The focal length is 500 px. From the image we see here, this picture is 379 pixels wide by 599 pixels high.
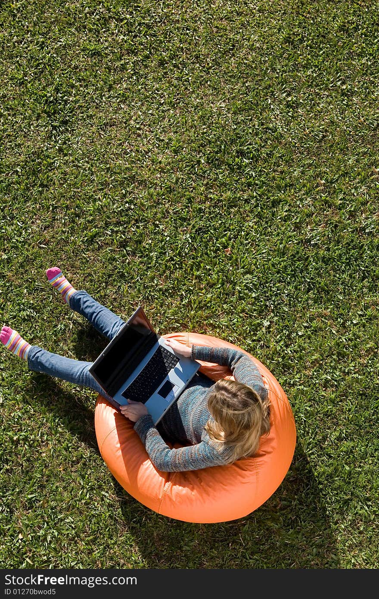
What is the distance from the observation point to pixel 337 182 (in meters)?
4.91

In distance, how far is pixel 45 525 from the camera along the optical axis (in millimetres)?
4082

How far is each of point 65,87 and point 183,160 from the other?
1.43 meters

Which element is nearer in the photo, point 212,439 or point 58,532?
point 212,439

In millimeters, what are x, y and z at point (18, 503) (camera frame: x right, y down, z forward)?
(-1423, 1699, 4117)

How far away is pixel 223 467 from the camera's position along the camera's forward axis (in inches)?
135

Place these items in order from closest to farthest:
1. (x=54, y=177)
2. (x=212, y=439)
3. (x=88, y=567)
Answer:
(x=212, y=439) < (x=88, y=567) < (x=54, y=177)

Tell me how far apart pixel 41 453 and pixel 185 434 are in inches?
56.0

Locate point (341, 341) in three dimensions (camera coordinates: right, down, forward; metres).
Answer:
(1.39, 0.39, 4.54)

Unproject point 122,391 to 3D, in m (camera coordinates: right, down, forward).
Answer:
(-0.50, 0.68, 3.67)

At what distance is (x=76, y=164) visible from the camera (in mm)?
4844

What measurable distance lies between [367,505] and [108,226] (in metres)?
3.37

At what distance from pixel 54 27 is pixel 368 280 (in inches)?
161

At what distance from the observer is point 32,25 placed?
16.8ft

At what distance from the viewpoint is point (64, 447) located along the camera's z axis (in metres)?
4.25

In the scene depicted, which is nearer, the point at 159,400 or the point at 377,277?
the point at 159,400

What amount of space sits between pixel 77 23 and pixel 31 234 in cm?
232

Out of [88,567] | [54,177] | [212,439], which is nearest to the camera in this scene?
[212,439]

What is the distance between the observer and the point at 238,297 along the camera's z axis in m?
4.61

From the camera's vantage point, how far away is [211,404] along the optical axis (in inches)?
119

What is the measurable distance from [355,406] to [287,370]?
2.17 feet

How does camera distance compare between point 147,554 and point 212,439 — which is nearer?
point 212,439
